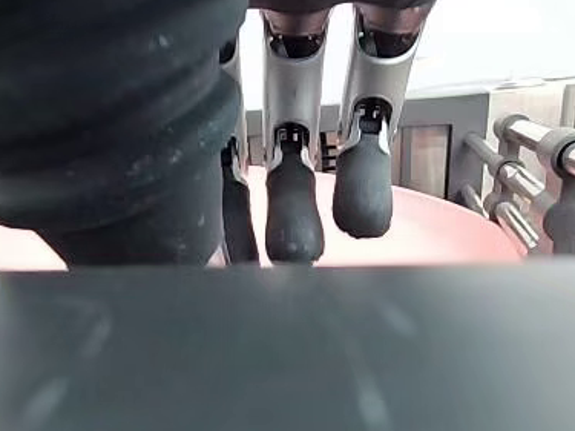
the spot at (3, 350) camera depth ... 4.8 centimetres
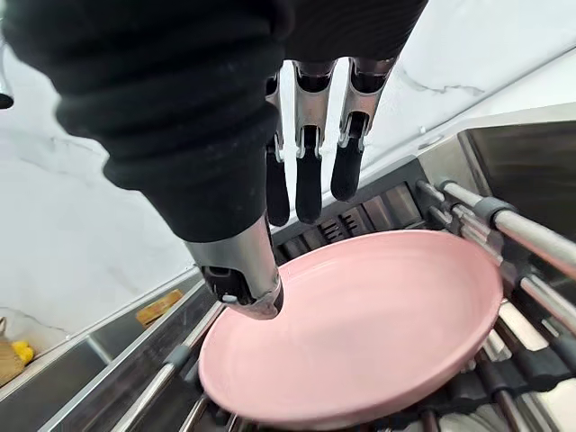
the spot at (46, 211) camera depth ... 58.0 centimetres
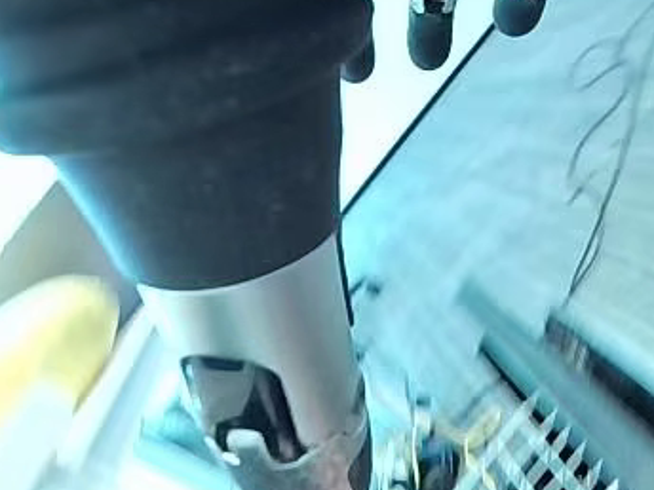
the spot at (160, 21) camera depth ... 4.4 centimetres
